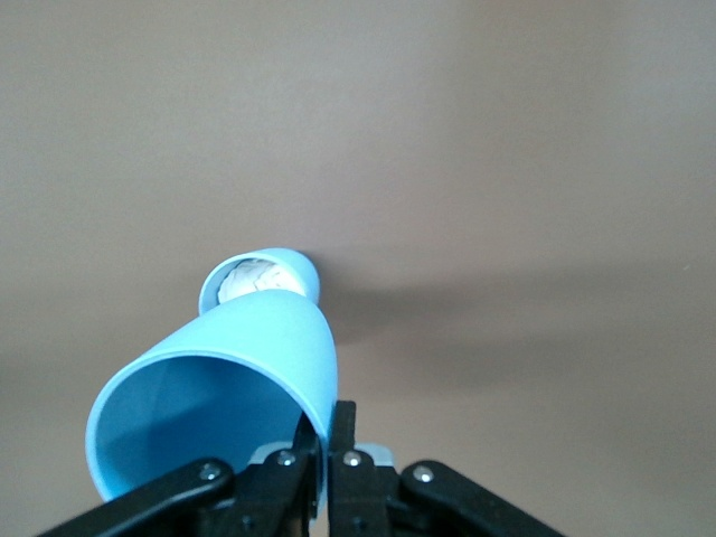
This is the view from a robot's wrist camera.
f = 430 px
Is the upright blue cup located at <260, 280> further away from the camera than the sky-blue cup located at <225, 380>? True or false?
True.
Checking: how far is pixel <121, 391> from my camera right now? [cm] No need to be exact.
Pixel <121, 391> is at a depth of 14 centimetres.
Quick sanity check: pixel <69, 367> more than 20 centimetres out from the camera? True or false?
True.
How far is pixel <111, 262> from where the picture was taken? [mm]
Relative to the camera, pixel <111, 262> sits at a depth of 405 millimetres.
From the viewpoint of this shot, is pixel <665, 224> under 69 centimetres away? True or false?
True.
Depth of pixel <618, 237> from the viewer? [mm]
Pixel <618, 237> sits 376 millimetres from the camera.
